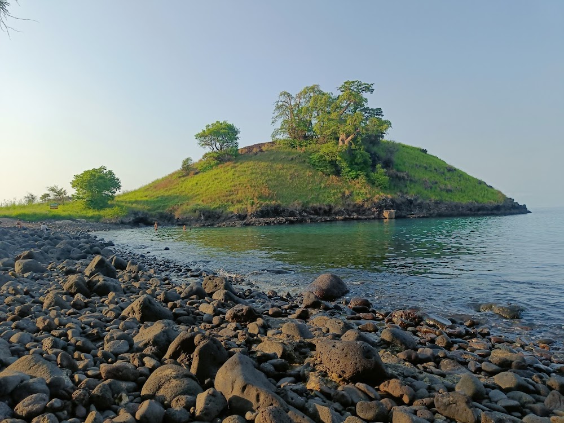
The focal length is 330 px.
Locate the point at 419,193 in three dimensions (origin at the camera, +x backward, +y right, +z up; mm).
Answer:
(-68062, 28485, 3786)

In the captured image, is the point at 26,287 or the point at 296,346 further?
the point at 26,287

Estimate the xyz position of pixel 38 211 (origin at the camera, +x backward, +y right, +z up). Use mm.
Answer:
(-47844, -35420, 41)

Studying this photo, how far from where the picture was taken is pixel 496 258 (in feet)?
53.4

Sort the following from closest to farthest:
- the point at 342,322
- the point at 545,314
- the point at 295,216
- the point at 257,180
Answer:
the point at 342,322 < the point at 545,314 < the point at 295,216 < the point at 257,180

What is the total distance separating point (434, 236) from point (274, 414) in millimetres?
27990

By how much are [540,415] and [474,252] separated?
16.2 m

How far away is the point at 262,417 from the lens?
10.8ft

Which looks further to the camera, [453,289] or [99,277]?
[453,289]

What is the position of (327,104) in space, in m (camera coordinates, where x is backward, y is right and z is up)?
(-79.69, 11.12, 25.85)

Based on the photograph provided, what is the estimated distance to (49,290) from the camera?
8422 millimetres

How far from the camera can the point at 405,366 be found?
5.31 m

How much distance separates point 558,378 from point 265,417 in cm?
456

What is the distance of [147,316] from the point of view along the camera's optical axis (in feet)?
22.4

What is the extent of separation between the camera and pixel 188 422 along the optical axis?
3463mm

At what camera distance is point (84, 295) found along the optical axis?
27.5 feet

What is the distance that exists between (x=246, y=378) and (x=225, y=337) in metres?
2.32

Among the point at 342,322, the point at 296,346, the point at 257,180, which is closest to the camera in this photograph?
the point at 296,346

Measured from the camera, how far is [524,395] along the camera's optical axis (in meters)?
4.40

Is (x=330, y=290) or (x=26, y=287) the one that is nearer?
(x=26, y=287)

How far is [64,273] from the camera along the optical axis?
36.6 ft

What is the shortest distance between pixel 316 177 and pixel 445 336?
6211 cm

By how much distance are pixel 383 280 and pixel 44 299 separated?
1043cm
